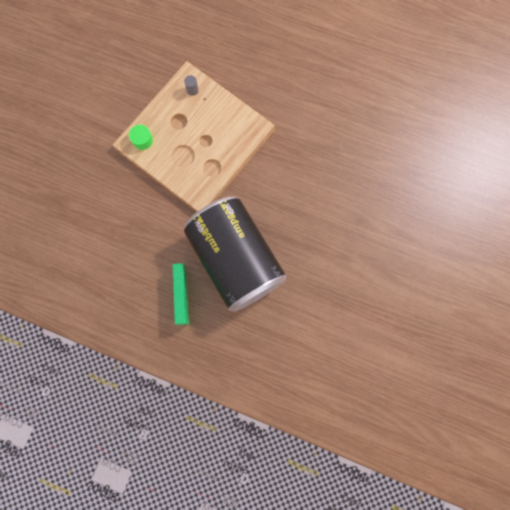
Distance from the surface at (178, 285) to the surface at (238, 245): 8.9 centimetres
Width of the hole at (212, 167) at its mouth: 2.3 centimetres
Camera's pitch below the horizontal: 79°
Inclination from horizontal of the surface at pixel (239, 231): 25°
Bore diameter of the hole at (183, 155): 2.9 centimetres
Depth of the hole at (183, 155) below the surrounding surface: 0.5 centimetres
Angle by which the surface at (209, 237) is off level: 27°
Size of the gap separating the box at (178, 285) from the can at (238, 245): 1.9 centimetres
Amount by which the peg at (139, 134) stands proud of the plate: 1.7 centimetres
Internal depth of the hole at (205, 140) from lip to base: 0.8 centimetres
